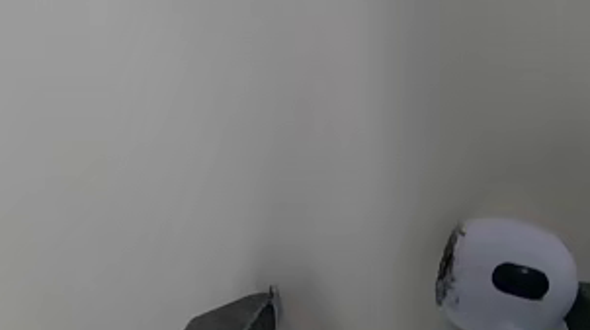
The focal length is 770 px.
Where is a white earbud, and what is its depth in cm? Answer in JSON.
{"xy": [506, 282], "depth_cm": 8.9}
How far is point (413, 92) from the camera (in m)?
0.092
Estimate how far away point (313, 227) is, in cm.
9.8
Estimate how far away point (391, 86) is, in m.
0.092
